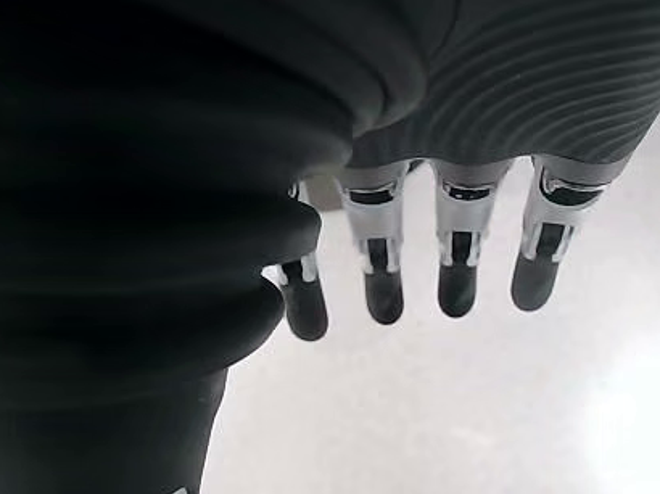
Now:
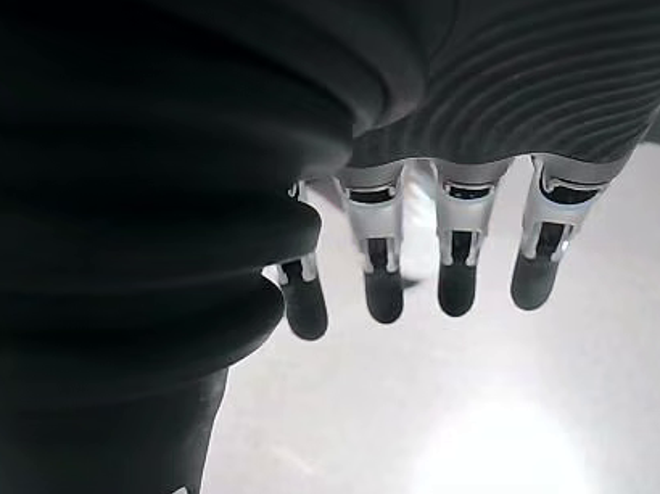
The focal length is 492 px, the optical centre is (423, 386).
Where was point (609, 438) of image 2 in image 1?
out of view
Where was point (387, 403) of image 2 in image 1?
[529, 372]
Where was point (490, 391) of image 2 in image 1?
[631, 327]
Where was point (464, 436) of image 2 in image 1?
[618, 380]
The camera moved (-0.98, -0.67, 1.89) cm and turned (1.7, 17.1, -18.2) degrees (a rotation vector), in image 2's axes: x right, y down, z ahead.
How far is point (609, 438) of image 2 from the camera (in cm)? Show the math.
Same point in image 1: out of view, so can't triangulate
Estimated depth ≈ 61.9 cm
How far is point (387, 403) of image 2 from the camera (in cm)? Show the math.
Same point in image 1: (529, 372)
Lens distortion: small
Corrected for the turn = (529, 372) rotated by (-1.7, -17.1, 18.2) degrees = (380, 397)
Disparity in x = 380 − 387 = -7 px, too small to triangulate
Estimated depth ≈ 59.5 cm
